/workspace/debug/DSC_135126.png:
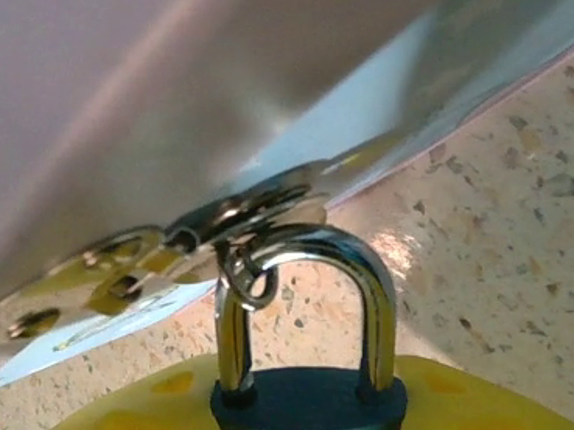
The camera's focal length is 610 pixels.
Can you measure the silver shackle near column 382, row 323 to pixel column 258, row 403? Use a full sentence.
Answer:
The distance from the silver shackle near column 382, row 323 to pixel column 258, row 403 is 1.9 cm.
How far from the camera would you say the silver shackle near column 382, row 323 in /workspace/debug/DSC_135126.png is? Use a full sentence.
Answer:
In camera coordinates, the silver shackle near column 382, row 323 in /workspace/debug/DSC_135126.png has a depth of 7.8 cm.
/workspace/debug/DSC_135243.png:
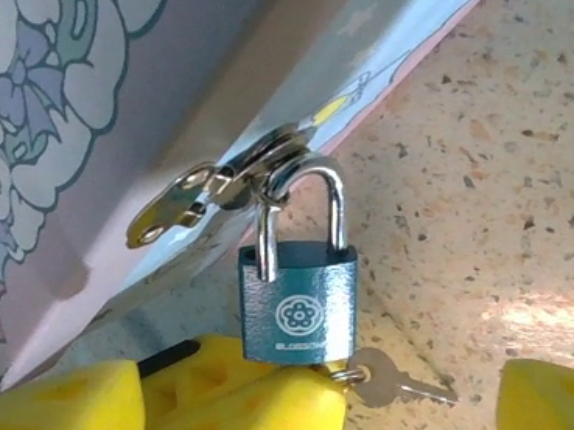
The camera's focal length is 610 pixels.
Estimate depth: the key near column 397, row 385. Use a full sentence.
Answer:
Seen from the camera, the key near column 397, row 385 lies at a depth of 16.4 cm.
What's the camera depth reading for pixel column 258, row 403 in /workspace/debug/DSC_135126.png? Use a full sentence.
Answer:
The estimated depth of pixel column 258, row 403 in /workspace/debug/DSC_135126.png from the camera is 8.0 cm.
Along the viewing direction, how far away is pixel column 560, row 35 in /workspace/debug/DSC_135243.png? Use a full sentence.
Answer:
In camera coordinates, pixel column 560, row 35 in /workspace/debug/DSC_135243.png has a depth of 11.0 cm.
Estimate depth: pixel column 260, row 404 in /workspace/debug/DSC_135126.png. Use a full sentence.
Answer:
The camera is separated from pixel column 260, row 404 in /workspace/debug/DSC_135126.png by 7.9 cm.
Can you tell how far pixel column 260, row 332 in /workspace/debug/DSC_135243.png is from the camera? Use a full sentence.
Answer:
The distance from the camera to pixel column 260, row 332 in /workspace/debug/DSC_135243.png is 12.8 cm.
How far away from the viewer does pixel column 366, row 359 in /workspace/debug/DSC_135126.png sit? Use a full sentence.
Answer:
Pixel column 366, row 359 in /workspace/debug/DSC_135126.png appears at a camera distance of 8.0 cm.
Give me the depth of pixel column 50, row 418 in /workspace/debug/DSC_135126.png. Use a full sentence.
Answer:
The z-distance from the camera to pixel column 50, row 418 in /workspace/debug/DSC_135126.png is 20.4 cm.
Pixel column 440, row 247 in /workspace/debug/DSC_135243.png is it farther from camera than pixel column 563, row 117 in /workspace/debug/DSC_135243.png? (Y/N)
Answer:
Y
